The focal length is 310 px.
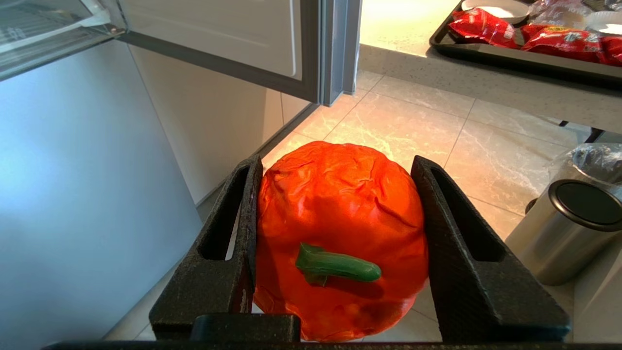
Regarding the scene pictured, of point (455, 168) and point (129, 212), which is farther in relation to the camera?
point (455, 168)

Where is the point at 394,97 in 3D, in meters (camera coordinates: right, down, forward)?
(0.519, -0.480, 1.973)

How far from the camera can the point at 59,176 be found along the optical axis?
693 millimetres

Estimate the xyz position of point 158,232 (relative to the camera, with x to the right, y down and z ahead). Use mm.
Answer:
(-497, 186, 1012)

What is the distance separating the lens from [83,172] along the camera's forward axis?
2.418ft

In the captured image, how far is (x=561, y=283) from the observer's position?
44.28 inches

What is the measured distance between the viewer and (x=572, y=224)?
0.946 m

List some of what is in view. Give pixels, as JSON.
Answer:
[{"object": "bright red pepper", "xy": [339, 214]}]

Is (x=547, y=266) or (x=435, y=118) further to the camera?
(x=435, y=118)

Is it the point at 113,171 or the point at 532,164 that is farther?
the point at 532,164

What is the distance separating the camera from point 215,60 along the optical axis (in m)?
0.477

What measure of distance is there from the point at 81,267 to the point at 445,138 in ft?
5.398

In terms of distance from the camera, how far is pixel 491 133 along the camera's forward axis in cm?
170.5

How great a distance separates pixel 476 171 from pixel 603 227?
61.5 cm

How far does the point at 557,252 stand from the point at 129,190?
1.338 metres

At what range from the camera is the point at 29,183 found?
0.648 meters

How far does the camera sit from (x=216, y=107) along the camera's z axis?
45.25 inches

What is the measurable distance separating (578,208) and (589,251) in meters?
0.158
